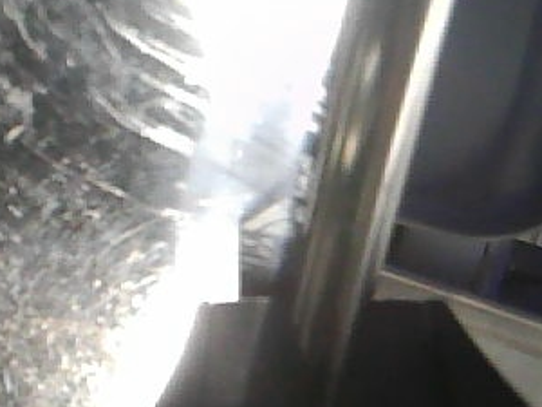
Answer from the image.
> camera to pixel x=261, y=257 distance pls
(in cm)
25.4 cm
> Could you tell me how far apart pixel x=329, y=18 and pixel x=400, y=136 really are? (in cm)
12.5 cm
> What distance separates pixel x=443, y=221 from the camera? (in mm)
252 mm
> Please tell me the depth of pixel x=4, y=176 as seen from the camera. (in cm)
25.0 cm
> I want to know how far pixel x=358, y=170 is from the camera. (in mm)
104 mm
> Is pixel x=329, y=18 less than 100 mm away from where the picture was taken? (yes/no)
no
